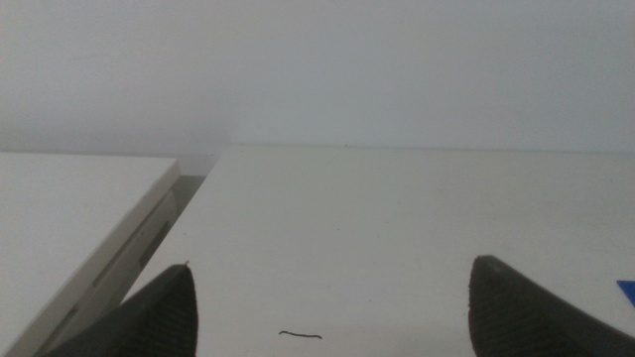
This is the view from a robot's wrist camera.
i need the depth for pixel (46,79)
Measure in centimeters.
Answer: 62.6 cm.
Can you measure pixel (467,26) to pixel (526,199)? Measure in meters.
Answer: 0.216 m.
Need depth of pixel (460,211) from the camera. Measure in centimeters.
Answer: 48.2 cm.
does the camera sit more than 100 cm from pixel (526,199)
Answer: No.
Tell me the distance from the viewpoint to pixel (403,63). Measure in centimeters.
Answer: 56.7 cm.
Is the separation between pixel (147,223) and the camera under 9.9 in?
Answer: No.
